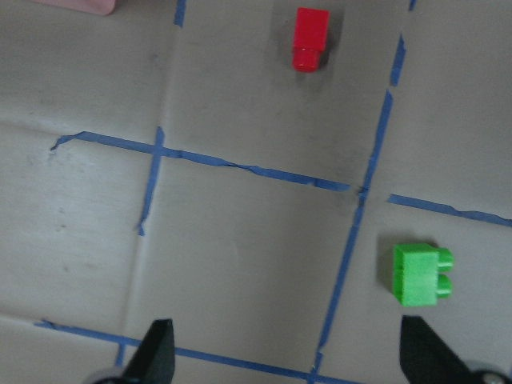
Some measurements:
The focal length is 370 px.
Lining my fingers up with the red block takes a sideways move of 1.5 inches to the right.
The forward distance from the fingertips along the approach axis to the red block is 9.0 inches.
